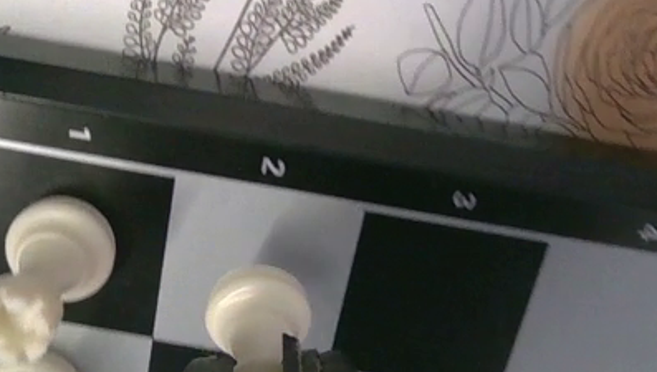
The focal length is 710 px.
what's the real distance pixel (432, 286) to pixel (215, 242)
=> 38 millimeters
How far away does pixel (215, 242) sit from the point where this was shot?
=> 120 millimeters
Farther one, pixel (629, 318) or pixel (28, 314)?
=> pixel (629, 318)
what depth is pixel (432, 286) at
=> 125 millimeters
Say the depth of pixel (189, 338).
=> 127 millimeters
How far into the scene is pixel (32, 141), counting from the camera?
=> 111 millimeters
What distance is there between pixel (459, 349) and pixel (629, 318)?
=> 30 millimeters
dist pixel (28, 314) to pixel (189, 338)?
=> 38 millimeters
